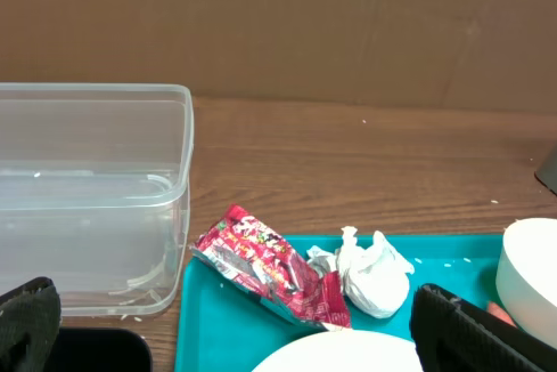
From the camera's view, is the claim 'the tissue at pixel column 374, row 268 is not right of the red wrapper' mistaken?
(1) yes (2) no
1

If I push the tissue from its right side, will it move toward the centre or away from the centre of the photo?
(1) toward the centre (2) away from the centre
1

